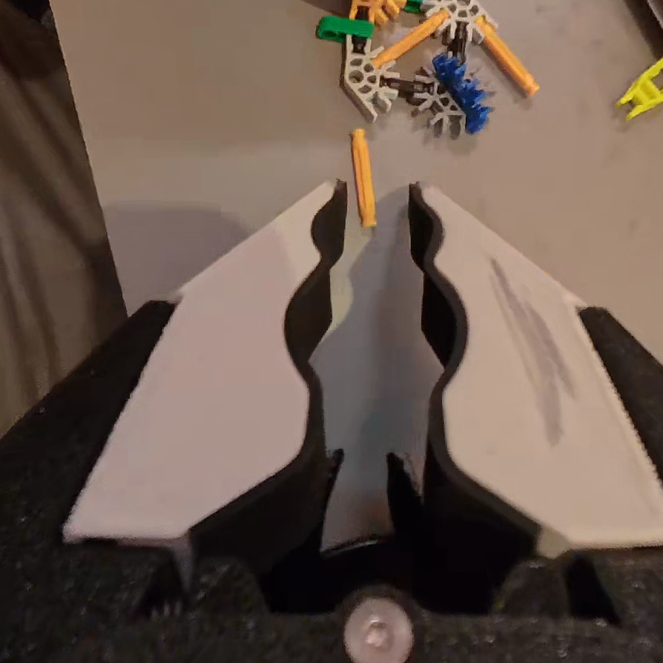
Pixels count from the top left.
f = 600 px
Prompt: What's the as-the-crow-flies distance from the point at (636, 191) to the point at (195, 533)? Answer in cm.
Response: roughly 14.6 centimeters

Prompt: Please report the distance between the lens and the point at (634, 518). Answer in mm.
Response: roughly 66 millimeters

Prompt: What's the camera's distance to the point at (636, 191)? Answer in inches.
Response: roughly 6.1 inches

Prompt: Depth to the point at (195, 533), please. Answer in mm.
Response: roughly 68 millimeters

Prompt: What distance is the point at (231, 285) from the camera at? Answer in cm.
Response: roughly 10.1 centimeters

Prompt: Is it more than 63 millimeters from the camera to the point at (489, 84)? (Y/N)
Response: Y

